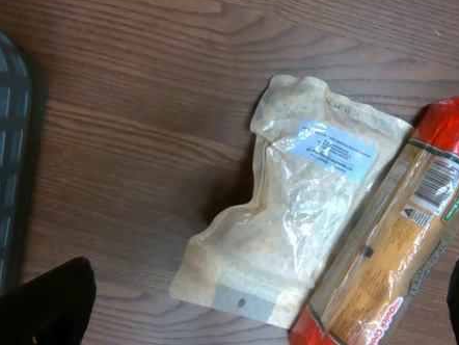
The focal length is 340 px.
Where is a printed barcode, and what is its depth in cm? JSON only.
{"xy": [434, 192], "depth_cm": 27.1}
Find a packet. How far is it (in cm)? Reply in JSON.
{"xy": [330, 141], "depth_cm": 28.6}
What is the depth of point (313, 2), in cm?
30.6
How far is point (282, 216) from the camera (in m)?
0.29
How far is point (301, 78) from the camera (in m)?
0.32
